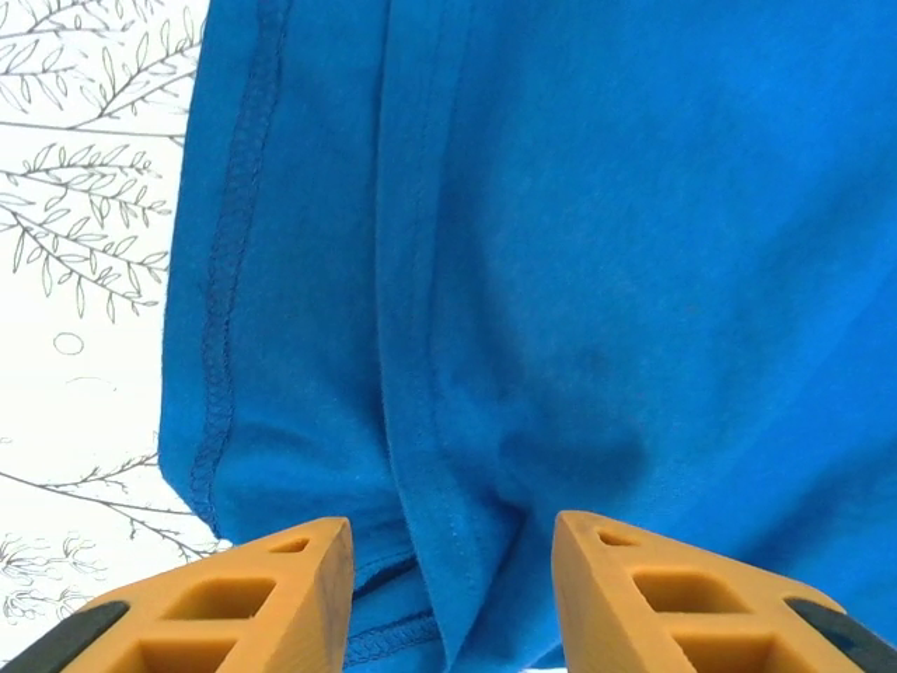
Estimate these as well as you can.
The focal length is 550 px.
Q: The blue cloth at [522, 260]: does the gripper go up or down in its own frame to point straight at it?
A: up
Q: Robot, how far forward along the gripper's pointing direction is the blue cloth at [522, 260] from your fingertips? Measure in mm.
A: around 59 mm
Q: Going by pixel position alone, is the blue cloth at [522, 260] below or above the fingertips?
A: above
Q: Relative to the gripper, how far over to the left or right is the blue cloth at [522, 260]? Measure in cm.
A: 1.7 cm to the right
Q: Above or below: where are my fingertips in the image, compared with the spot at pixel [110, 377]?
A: below
